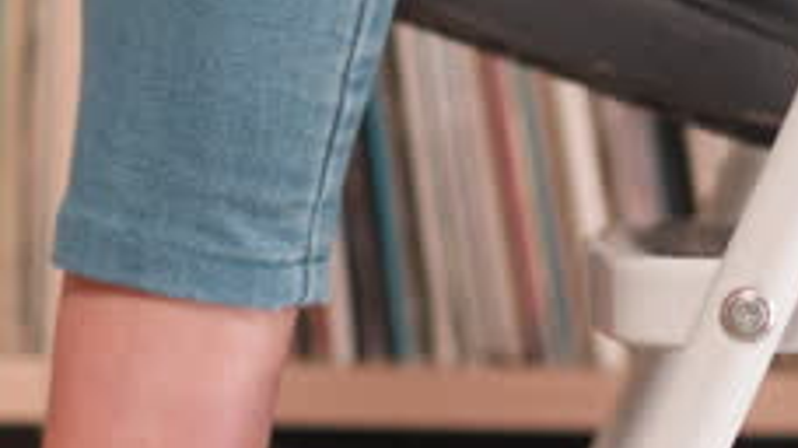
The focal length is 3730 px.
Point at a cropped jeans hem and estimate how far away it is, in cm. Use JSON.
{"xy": [183, 267], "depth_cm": 137.6}
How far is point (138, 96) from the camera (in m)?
1.38
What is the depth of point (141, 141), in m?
1.38
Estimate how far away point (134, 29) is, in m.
1.38
